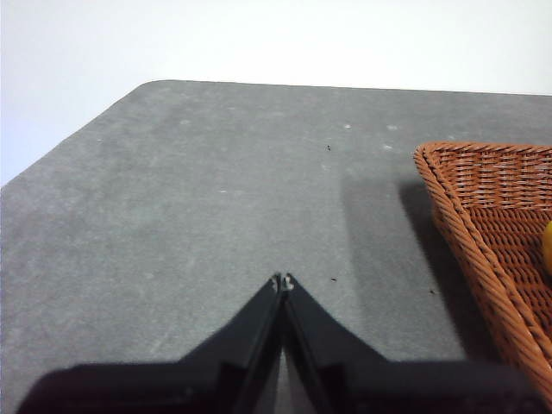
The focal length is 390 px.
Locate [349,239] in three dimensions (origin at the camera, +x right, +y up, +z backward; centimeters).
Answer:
(5.9, -2.8, -34.3)

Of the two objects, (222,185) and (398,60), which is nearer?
(222,185)

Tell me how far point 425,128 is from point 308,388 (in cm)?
54.6

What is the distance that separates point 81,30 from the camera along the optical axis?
0.698 m

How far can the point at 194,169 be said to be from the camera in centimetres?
44.3

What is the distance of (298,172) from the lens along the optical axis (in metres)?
0.446

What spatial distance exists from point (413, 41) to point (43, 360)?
712 mm

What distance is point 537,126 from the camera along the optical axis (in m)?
0.587

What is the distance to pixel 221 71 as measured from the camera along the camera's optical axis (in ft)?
2.402

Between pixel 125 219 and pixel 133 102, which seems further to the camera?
pixel 133 102

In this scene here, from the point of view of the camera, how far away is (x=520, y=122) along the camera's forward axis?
59.6 centimetres

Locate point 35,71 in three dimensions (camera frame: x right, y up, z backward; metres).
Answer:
(-0.459, 0.254, -0.732)

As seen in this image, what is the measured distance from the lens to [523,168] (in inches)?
14.55

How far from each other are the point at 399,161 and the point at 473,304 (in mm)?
230

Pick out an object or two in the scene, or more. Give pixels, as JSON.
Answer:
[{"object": "lemon", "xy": [547, 248]}]

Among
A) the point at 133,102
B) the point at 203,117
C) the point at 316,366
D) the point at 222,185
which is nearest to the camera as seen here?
the point at 316,366

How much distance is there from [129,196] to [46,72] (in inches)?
19.96

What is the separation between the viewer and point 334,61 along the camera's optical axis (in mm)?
720
